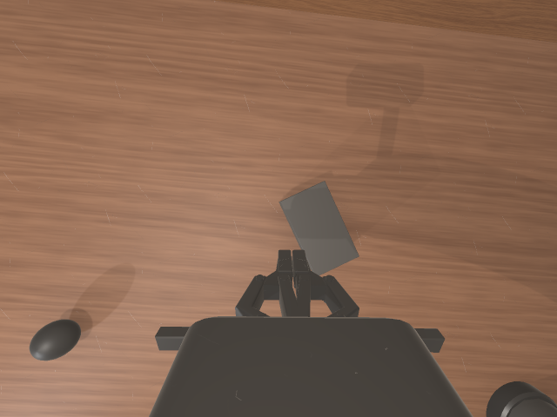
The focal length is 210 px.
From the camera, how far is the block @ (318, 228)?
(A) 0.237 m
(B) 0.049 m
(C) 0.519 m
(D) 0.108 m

A

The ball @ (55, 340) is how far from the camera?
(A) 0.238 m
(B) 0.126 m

A

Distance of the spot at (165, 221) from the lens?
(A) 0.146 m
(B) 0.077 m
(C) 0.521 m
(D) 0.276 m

D

